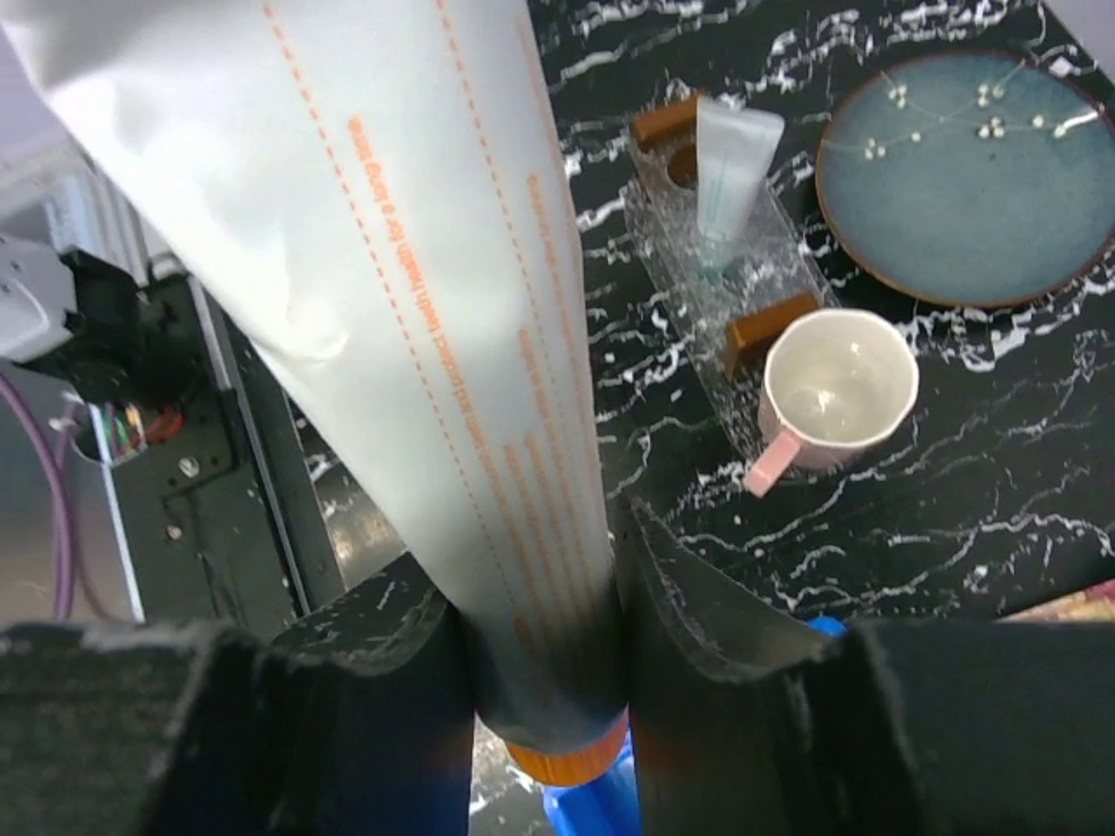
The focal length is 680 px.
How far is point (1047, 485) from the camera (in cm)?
46.1
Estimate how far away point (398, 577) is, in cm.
11.0
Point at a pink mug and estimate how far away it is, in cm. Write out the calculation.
Pixel: (838, 396)
Opposite edges: (784, 332), (847, 458)
Size in the image = √((847 − 784)² + (458 − 332)²) = 141 px
Physical size ≈ 8.1 cm
Distance from the camera = focal length × physical size / size in the image = 680 × 8.1 / 141 = 39.1 cm
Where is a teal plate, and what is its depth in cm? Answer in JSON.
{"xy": [966, 166], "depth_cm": 51.7}
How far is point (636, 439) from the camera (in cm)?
51.4
